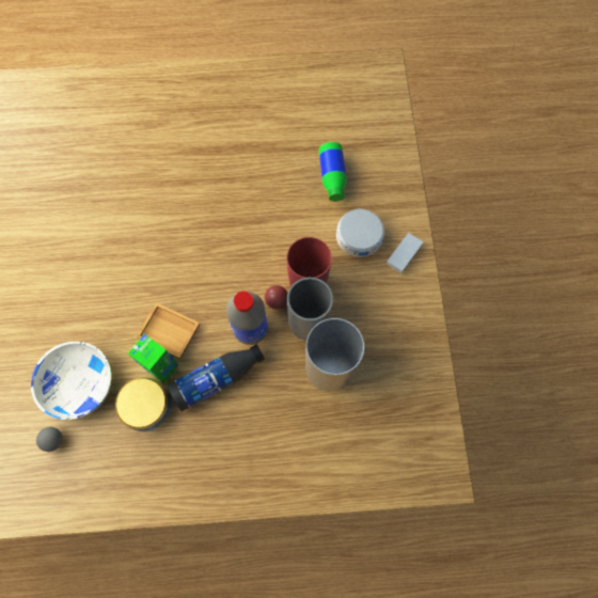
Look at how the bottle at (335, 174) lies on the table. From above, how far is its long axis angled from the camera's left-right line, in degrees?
85 deg
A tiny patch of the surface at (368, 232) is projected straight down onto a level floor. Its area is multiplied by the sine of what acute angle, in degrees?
90 deg
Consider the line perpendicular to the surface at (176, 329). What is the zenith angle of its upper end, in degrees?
0 deg
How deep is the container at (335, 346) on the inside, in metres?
0.142 metres
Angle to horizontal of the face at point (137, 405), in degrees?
0 deg
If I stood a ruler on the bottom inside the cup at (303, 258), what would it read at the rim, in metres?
0.105 metres
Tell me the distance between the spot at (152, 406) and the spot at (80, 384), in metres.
0.142 metres
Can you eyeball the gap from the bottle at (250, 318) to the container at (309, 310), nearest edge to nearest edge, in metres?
0.036 metres
